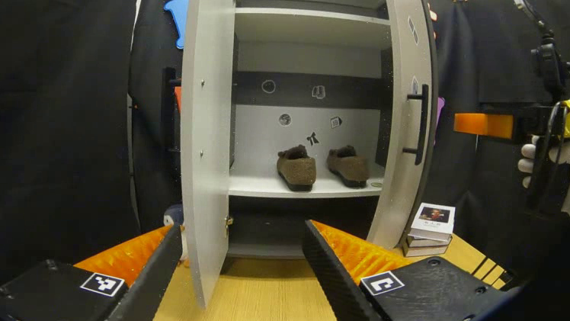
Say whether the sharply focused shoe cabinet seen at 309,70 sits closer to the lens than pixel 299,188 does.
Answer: Nope.
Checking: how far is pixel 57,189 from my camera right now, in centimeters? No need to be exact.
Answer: Roughly 64 centimeters.
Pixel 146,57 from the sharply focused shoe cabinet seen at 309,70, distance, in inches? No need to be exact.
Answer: Roughly 33 inches.
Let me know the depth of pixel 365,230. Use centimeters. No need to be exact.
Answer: Roughly 79 centimeters.
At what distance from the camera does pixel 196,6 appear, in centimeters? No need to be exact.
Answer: Roughly 23 centimeters.
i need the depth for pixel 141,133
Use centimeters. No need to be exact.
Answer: Roughly 109 centimeters.
